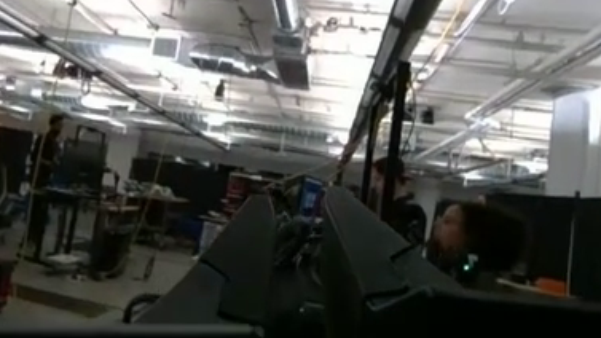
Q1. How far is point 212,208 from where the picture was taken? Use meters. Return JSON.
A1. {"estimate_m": 5.77}

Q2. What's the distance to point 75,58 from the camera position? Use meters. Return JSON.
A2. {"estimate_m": 5.13}

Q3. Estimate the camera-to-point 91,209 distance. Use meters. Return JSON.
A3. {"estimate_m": 5.51}

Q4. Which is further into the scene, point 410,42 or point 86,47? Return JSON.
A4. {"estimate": "point 86,47"}

